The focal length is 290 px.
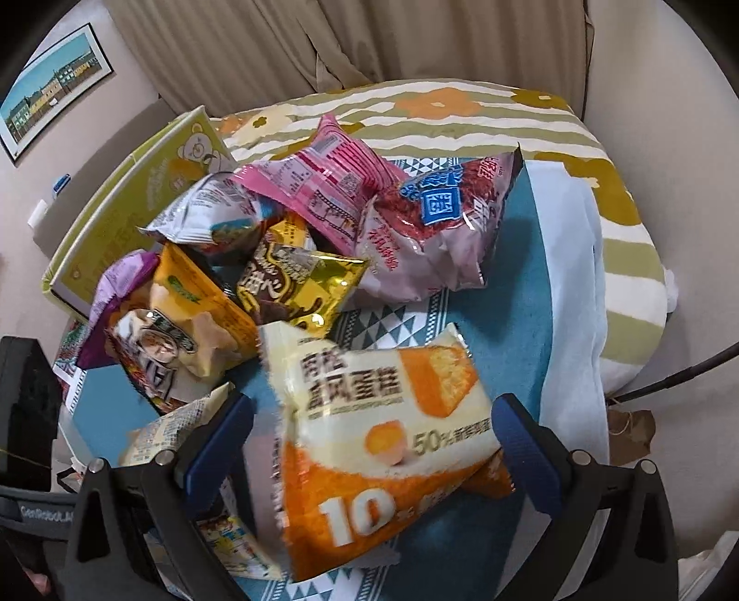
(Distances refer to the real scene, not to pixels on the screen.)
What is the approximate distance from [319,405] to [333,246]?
136 millimetres

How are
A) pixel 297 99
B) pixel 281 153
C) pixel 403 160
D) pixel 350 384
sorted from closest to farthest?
pixel 350 384
pixel 403 160
pixel 281 153
pixel 297 99

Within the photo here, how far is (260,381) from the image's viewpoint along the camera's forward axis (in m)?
0.176

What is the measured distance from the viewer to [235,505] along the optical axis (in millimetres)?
136

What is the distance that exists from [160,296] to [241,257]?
0.067m

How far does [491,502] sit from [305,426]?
4.03 inches

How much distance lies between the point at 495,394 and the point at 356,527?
0.102 metres

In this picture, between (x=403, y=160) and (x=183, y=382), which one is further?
(x=403, y=160)

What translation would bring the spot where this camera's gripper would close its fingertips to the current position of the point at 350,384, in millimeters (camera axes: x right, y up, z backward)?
(-8, 14, 34)

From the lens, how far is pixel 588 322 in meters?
0.108

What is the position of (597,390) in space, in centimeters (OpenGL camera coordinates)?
(8.8, -2.9, -8.3)

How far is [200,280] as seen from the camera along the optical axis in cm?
16.2

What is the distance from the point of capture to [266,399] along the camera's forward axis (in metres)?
0.169

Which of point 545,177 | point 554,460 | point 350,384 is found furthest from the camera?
point 545,177

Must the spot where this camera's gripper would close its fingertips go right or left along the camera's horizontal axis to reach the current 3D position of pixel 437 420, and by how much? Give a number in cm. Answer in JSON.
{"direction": "right", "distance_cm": 2.3}

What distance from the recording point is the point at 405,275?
0.161 metres

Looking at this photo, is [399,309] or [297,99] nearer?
[399,309]

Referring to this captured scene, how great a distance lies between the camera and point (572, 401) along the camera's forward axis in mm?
94

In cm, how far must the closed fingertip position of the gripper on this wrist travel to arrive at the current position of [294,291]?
7.3

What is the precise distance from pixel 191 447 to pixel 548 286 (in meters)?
0.206

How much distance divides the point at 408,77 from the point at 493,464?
1336 millimetres

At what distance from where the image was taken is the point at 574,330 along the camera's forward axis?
0.119m

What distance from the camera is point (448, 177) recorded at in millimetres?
136

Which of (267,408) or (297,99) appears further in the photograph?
(297,99)

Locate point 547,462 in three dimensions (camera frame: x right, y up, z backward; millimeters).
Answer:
(49, -41, -61)

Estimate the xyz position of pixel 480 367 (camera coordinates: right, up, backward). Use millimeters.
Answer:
(61, -28, -152)

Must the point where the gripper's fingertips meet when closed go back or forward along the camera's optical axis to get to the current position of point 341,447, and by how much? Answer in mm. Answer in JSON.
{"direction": "back", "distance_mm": 44}
